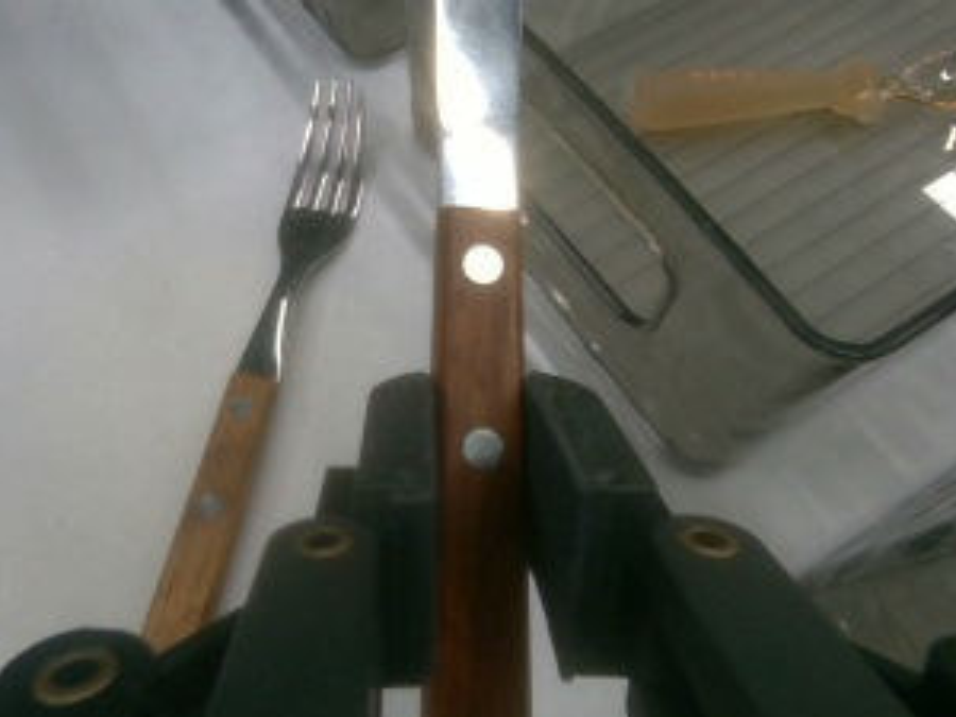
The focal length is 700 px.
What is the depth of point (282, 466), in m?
0.191
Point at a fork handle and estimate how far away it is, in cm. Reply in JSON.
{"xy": [221, 485], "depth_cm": 17.8}
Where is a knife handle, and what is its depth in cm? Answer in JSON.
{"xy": [476, 699], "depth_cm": 8.2}
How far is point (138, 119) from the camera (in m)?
0.244
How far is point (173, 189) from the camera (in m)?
0.231
